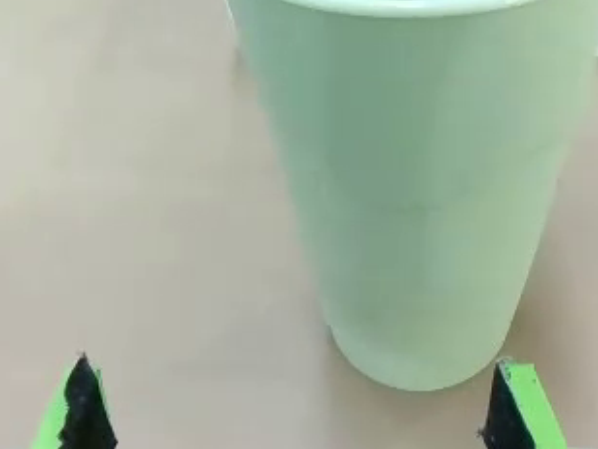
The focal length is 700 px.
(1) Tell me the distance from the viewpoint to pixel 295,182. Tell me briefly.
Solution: About 171 millimetres.
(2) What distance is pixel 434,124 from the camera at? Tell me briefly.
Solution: I'd say 127 millimetres.
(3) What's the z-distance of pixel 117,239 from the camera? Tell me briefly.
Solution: 295 millimetres or so.
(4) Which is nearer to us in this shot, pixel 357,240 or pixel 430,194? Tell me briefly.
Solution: Pixel 430,194, it seems.
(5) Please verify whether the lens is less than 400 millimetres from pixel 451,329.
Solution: Yes
